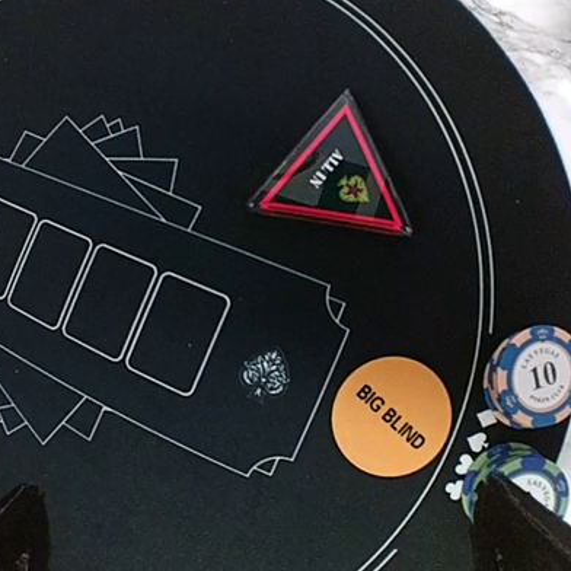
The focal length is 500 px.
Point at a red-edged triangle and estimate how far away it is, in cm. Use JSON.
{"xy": [332, 181], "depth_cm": 20.7}
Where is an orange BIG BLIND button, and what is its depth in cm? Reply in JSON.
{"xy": [391, 414], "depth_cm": 18.9}
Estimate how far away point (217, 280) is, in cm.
21.3
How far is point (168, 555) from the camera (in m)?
0.20
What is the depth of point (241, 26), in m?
0.23
